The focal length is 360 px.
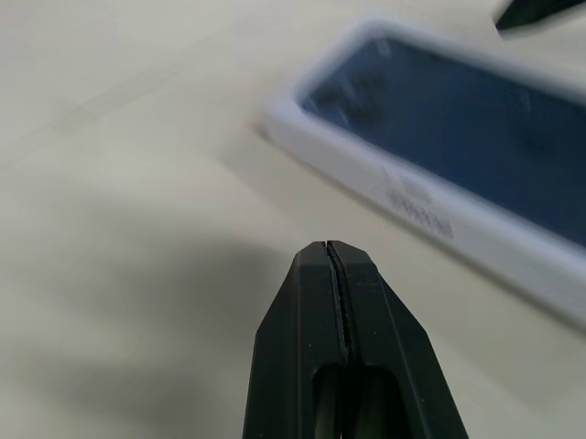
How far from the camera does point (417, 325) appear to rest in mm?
66

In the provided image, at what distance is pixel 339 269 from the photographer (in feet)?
0.248

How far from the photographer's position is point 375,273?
7.4cm

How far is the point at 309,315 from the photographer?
0.210ft

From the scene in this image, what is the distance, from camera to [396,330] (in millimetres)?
63

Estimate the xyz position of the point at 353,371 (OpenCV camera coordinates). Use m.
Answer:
(0.010, 0.025, 0.058)

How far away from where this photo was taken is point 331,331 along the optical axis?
0.061 meters

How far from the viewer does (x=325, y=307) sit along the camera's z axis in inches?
2.58

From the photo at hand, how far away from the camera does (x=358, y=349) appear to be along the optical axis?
0.195 feet

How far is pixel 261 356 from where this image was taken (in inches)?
2.40
